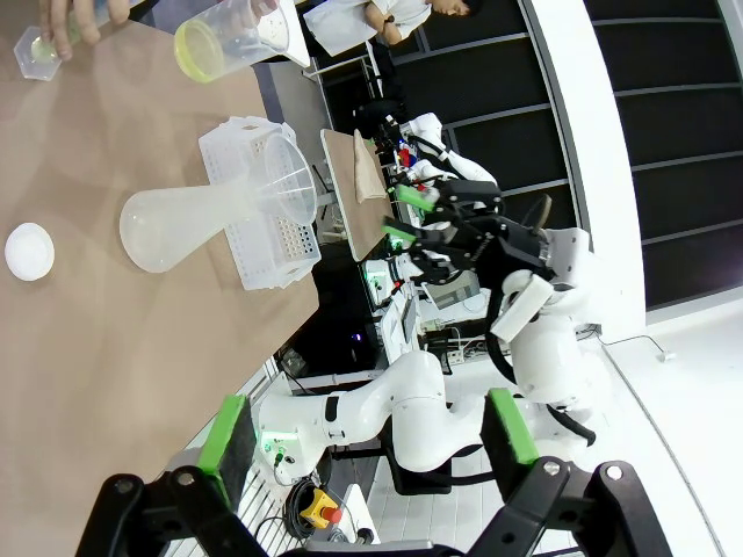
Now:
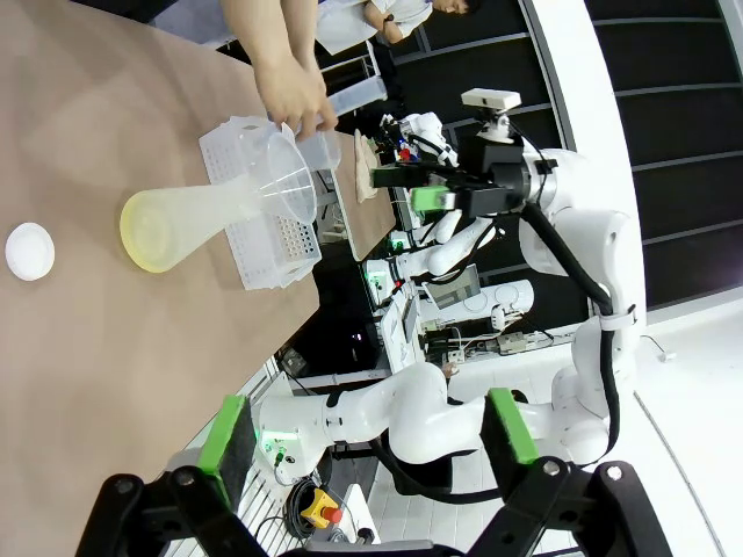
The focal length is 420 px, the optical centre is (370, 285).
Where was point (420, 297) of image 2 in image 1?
[420, 297]
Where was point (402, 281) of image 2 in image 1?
[401, 281]
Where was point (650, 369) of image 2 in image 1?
[649, 369]
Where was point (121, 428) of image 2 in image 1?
[121, 429]
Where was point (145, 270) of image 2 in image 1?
[145, 271]
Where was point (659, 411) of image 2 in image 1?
[659, 411]
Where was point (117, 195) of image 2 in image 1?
[117, 196]
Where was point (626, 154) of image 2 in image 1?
[625, 154]
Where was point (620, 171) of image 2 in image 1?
[619, 171]
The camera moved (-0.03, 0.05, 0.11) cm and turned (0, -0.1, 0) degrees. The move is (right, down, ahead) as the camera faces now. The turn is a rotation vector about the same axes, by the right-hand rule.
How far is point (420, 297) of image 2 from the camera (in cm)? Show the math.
In image 1: (420, 297)
Lens distortion: small
With the camera's turn undone = (420, 297) rotated by (0, 0.1, 0) degrees = (421, 297)
Shift in x = 421 - 420 = 1 px, too small to triangulate
Depth by eye ≈ 305.7 cm
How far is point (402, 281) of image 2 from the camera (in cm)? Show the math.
In image 1: (401, 281)
Lens distortion: small
With the camera's turn undone = (401, 281) rotated by (0, 0.1, 0) degrees = (402, 281)
Shift in x = 402 - 402 = 0 px, too small to triangulate
Depth by eye ≈ 199.9 cm
